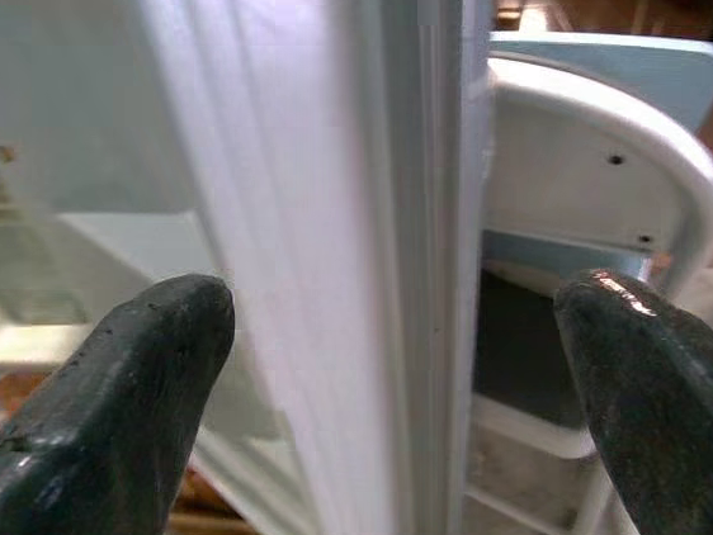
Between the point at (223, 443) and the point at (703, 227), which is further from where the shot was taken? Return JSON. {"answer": "point at (223, 443)"}
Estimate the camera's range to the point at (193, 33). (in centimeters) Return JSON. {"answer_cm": 13.5}
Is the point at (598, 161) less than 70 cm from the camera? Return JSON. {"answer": true}
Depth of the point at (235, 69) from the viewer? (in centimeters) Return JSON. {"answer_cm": 14.6}
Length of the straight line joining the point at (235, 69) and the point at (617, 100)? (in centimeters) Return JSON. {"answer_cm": 20.7}
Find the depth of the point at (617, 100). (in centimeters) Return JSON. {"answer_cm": 26.2}
